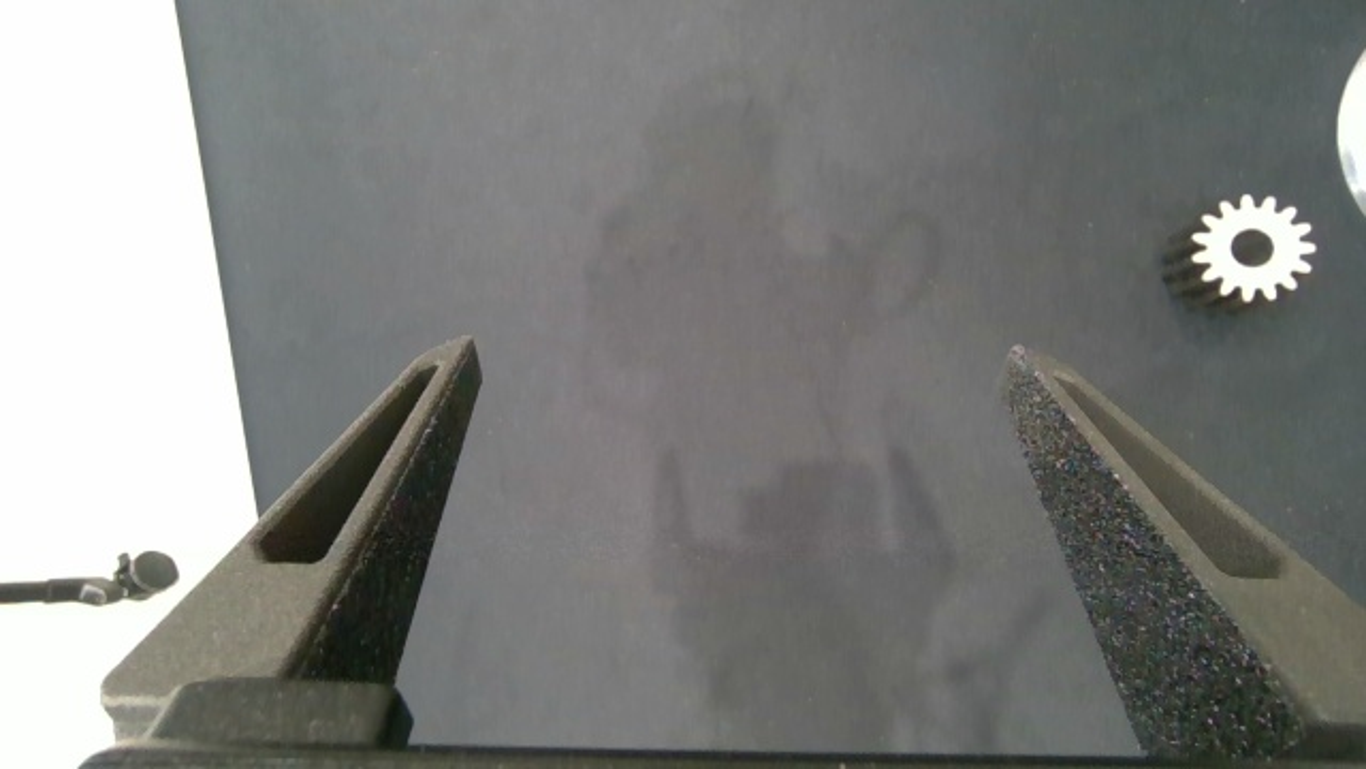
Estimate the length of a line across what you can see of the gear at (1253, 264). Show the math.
Physical size ≈ 3.9 cm
Edge pixels: (1253, 201), (1253, 300)
Size in the image = 300 − 201 = 99 px
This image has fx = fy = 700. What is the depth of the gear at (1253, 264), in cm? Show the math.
Depth = focal length × physical size / size in the image = 700 × 3.9 / 99 = 27.6 cm
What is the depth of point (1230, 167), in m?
0.293
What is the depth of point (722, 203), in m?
0.330
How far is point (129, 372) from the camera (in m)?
0.373
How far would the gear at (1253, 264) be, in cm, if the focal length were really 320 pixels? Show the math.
Depth = focal length × physical size / size in the image = 320 × 3.9 / 99 = 12.6 cm
